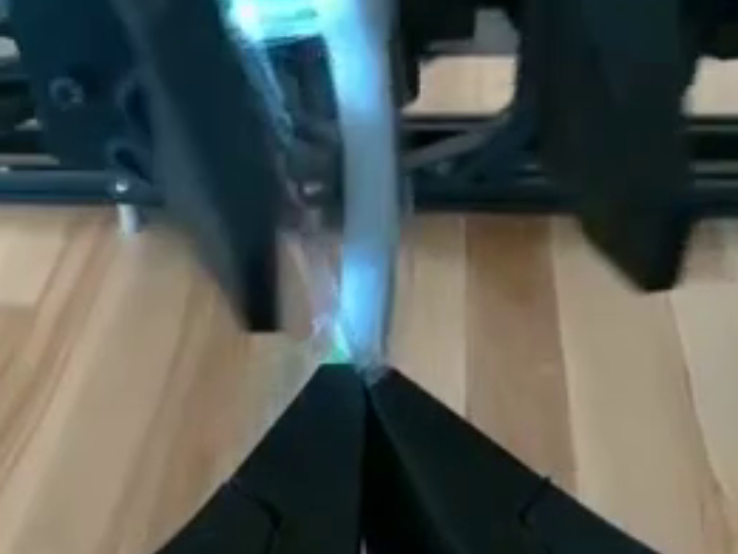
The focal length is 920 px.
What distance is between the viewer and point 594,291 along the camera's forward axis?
1.534 feet

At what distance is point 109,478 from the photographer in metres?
0.38

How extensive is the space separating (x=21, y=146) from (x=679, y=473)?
1.399 ft

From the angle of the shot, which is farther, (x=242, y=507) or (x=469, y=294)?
(x=469, y=294)

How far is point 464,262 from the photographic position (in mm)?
488

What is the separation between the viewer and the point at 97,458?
1.280 feet

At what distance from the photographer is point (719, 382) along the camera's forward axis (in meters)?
0.42

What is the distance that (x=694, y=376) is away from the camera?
0.42 meters

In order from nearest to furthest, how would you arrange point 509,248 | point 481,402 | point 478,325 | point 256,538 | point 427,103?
point 256,538 < point 481,402 < point 478,325 < point 509,248 < point 427,103

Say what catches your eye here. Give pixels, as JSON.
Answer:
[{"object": "toothbrush", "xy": [316, 1]}]

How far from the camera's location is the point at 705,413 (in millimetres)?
404

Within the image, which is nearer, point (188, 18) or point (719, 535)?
point (188, 18)

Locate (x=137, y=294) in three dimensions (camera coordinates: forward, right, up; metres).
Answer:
(0.475, -0.122, -0.009)

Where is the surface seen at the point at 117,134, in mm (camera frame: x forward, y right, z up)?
(146, -41, 23)

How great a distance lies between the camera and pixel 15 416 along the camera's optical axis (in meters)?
0.41

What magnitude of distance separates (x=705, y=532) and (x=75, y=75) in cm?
30.5

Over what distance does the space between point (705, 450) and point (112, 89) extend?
320 millimetres

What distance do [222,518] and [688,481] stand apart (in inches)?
13.46
